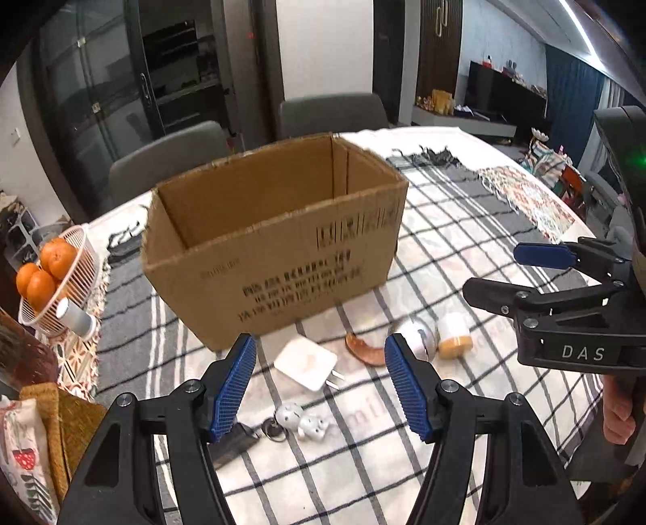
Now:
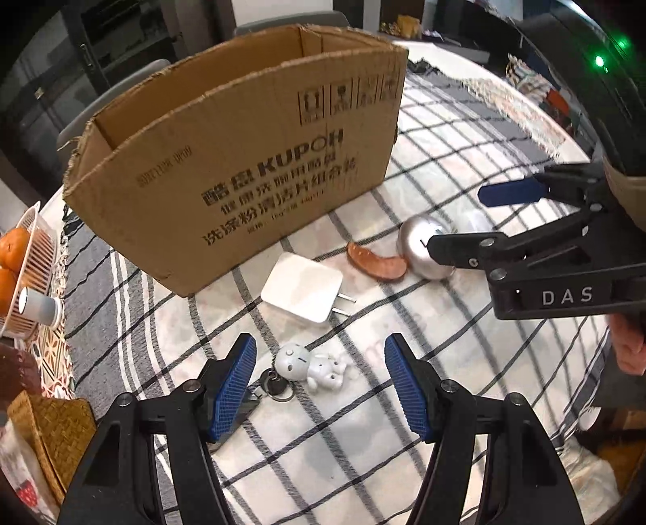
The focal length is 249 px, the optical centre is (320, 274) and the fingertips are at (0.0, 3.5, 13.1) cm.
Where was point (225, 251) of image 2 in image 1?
[252, 326]
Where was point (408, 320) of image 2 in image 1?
[385, 397]
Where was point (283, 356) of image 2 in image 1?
[283, 410]
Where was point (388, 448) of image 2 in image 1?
[353, 493]
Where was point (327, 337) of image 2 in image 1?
[319, 402]
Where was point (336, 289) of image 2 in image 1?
[331, 367]
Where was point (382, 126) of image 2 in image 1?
[384, 244]
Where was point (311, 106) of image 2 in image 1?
[326, 235]
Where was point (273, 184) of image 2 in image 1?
[294, 286]
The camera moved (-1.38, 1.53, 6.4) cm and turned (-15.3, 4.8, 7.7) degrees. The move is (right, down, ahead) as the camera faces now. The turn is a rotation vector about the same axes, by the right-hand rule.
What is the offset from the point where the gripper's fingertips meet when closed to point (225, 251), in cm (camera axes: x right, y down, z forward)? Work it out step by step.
In image 1: (252, 326)
Lens distortion: too large to triangulate
Estimated depth ~ 18.7 cm
Right of the camera ~ -7.5 cm
Down from the camera ~ -1.8 cm
From the fingertips = (right, down, depth) - fingertips = (-7.5, -1.8, 18.7) - (0.0, 3.5, 13.1) = (-7.5, -5.3, 5.6) cm
If I closed now, would that point be between the fingertips? no
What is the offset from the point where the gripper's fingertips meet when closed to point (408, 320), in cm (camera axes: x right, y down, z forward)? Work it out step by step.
In image 1: (385, 397)
Lens distortion: too large to triangulate
Estimated depth ~ 19.6 cm
Right of the camera ~ 7.4 cm
Down from the camera ~ 3.8 cm
From the fingertips = (right, down, depth) - fingertips = (7.4, 3.8, 19.6) - (0.0, 3.5, 13.1) = (7.4, 0.3, 6.5) cm
If I closed now, would that point be between the fingertips? no
